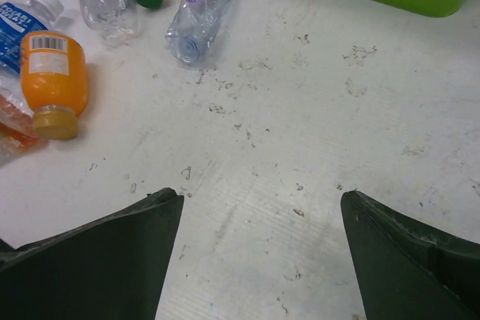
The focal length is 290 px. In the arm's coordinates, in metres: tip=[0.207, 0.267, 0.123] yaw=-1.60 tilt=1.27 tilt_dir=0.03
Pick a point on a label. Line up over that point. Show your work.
Label: pixel (10, 23)
Where the gripper would land: (287, 230)
Offset right in the image: about -0.332 m
Offset up in the image: about 0.249 m
Image right, in the arm's axes = (cos(yaw), sin(yaw)) = (cos(-1.60), sin(-1.60)) = (-0.029, -1.000)
Image up, in the arm's axes = (-sin(yaw), cos(yaw)) = (1.000, -0.029)
Move = offset right * image right + offset up * image up = -0.332 * (-0.029, -1.000) + 0.249 * (1.000, -0.029) = (0.259, 0.325) m
Goal = tip + move = (0.207, 0.267) + (0.259, 0.325) = (0.466, 0.592) m
Length of the move = sqrt(0.259^2 + 0.325^2) = 0.416 m
Lined up to begin with (within 0.02 m)? 0.416 >= 0.02, so no
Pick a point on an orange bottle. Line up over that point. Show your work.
Orange bottle: pixel (53, 63)
Where the gripper would land: (287, 230)
Offset right in the image: about -0.247 m
Offset up in the image: about 0.177 m
Image right, in the arm's axes = (cos(yaw), sin(yaw)) = (cos(-1.60), sin(-1.60)) = (-0.029, -1.000)
Image up, in the arm's axes = (-sin(yaw), cos(yaw)) = (1.000, -0.029)
Move = offset right * image right + offset up * image up = -0.247 * (-0.029, -1.000) + 0.177 * (1.000, -0.029) = (0.184, 0.242) m
Goal = tip + move = (0.207, 0.267) + (0.184, 0.242) = (0.391, 0.509) m
Length of the move = sqrt(0.184^2 + 0.242^2) = 0.304 m
Lined up to begin with (within 0.02 m)? 0.304 >= 0.02, so no
